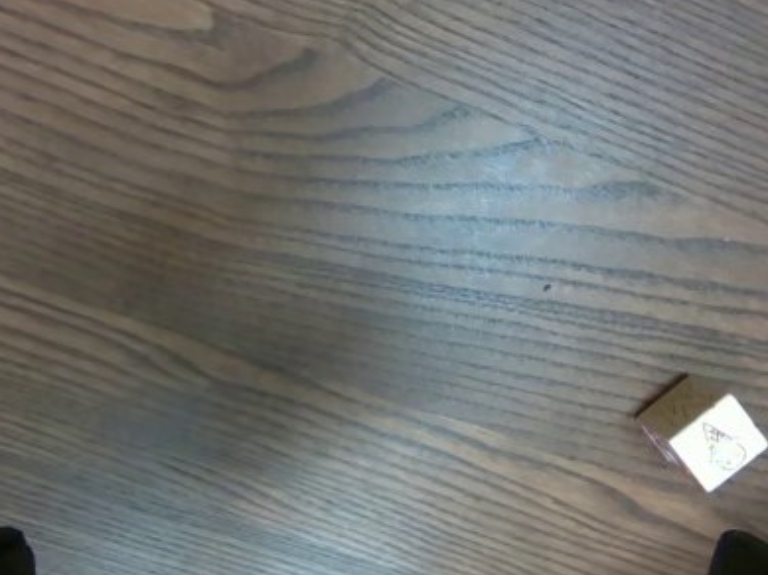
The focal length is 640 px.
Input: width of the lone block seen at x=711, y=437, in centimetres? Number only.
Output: 3.4
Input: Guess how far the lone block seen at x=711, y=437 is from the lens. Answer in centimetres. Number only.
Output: 24.9
